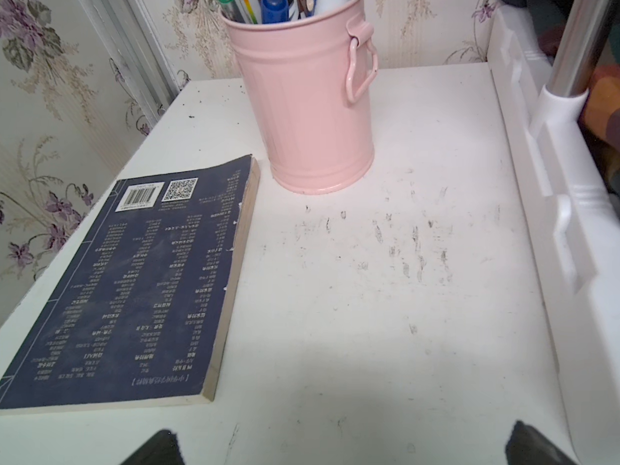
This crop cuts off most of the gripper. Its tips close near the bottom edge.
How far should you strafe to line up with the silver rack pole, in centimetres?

right 12.7 cm

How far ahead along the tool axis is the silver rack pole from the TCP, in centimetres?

around 14.6 cm

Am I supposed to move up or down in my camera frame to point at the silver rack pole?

up

